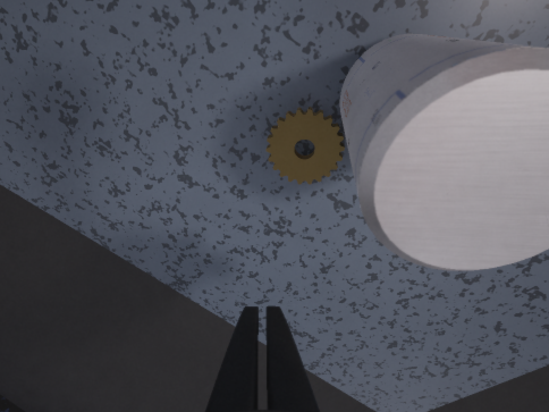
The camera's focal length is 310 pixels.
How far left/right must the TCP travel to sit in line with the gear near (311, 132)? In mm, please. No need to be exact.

32 millimeters right.

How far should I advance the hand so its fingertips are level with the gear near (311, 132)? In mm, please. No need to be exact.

102 millimeters.

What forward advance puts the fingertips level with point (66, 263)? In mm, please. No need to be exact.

137 millimeters.

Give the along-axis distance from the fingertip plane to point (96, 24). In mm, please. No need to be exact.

137 millimeters.

